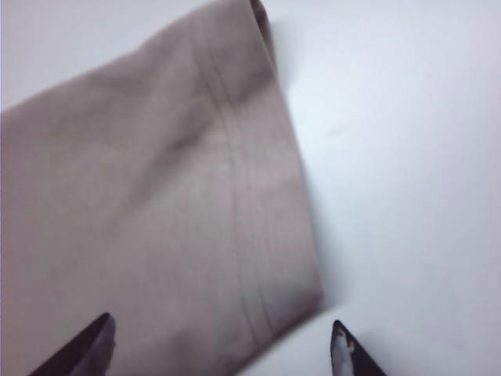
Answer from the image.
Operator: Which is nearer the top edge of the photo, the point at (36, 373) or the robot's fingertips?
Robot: The robot's fingertips are nearer the top of the photo than the point at (36, 373).
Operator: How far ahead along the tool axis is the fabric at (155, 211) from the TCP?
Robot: Close to 5.7 centimetres.
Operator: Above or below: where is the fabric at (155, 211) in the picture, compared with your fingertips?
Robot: The fabric at (155, 211) appears above the fingertips in the picture.
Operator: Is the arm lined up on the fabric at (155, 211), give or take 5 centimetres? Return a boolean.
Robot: true
